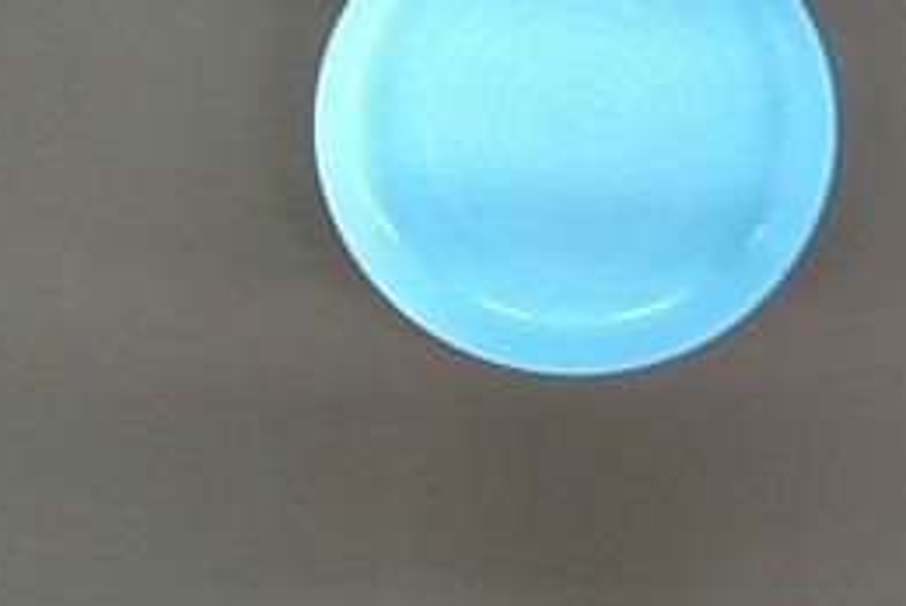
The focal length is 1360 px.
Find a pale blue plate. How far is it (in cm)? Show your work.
Position in the image: (575, 96)
Edge pixels: (316, 126), (834, 126)
Apparent span = 834 − 316 = 518 px
Real span ≈ 18.7 cm
Depth = focal length × real span ÷ apparent span = 1360 × 18.7 ÷ 518 = 49.1 cm
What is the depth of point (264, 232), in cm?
51.5
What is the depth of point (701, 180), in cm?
50.6
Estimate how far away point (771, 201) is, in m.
0.505
